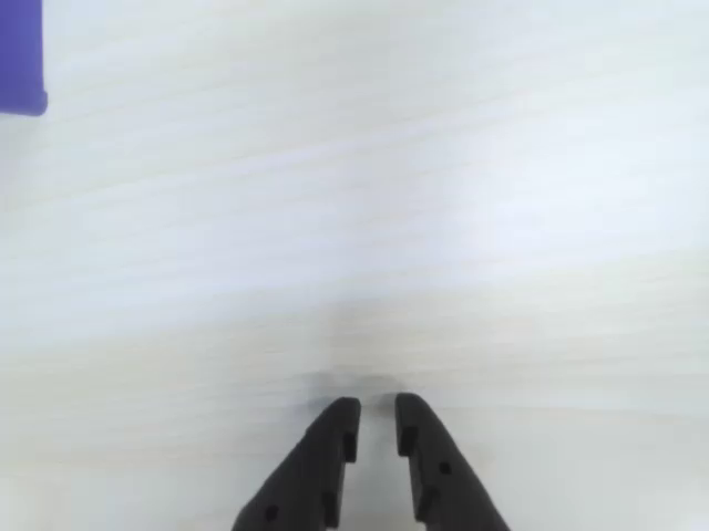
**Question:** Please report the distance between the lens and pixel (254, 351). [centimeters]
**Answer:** The camera is 13.6 centimeters from pixel (254, 351).

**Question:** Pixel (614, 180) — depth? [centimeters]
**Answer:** Approximately 11.7 centimeters.

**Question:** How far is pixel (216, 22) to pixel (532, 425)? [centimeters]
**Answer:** Approximately 17.2 centimeters.

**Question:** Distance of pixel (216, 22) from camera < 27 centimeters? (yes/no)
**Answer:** yes

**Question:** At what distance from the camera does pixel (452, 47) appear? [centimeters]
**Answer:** Around 12.5 centimeters.

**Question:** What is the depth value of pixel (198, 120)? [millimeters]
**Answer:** About 138 millimeters from the camera.

